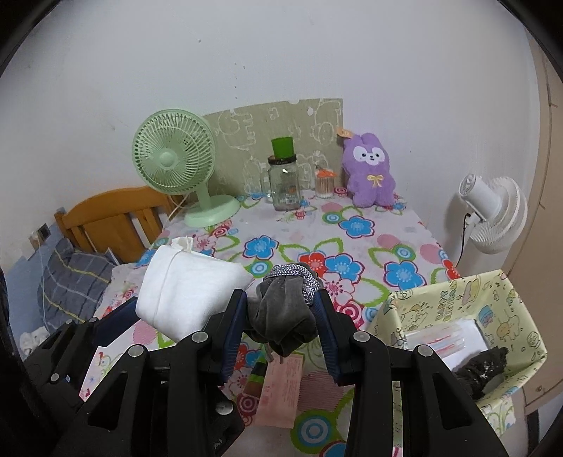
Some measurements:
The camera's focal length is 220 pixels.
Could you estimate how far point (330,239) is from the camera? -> About 0.448 m
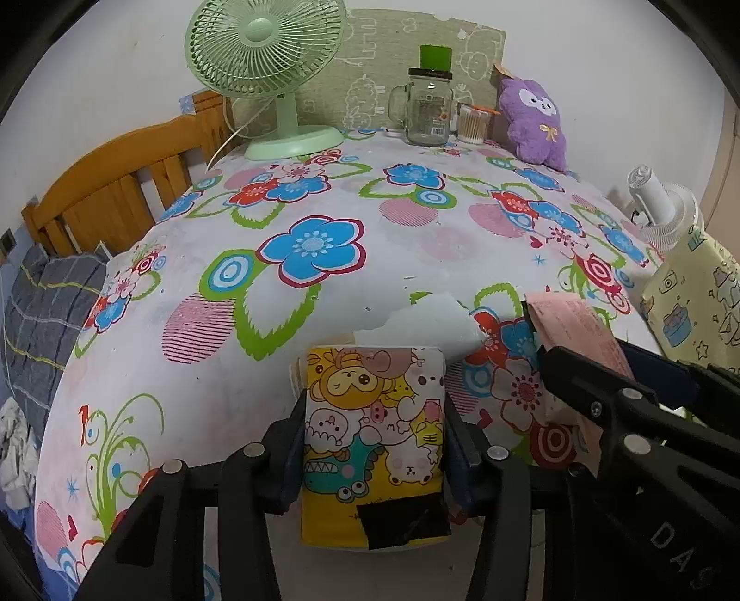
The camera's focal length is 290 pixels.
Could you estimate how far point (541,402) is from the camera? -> About 0.129 m
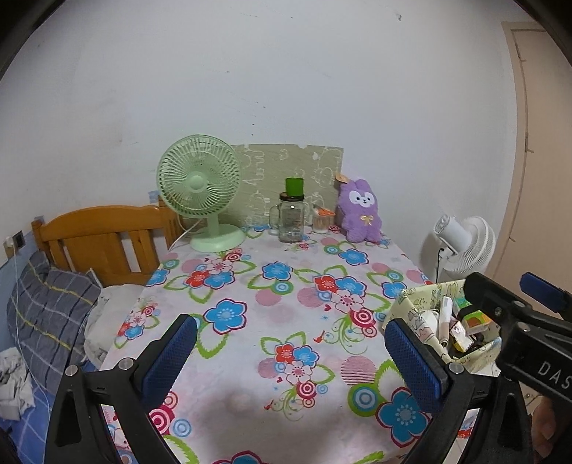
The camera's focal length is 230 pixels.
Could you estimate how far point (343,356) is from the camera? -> About 0.314 m
